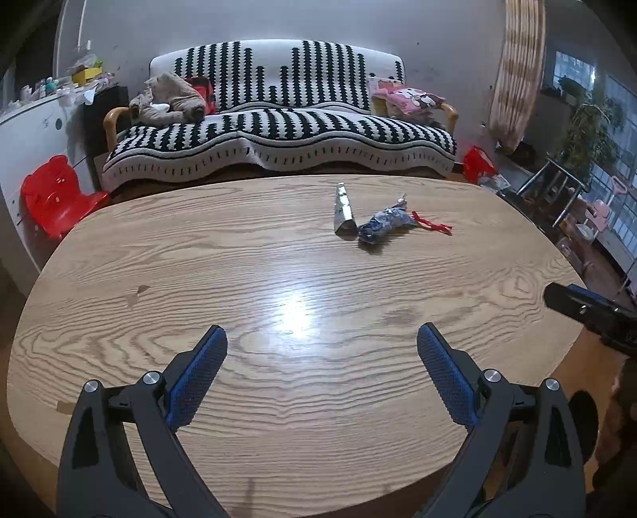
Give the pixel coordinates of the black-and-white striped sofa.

279,132

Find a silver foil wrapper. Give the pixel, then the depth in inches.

343,213, 14 in

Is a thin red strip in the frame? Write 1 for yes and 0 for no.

1

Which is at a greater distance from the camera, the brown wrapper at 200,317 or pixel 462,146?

brown wrapper not found

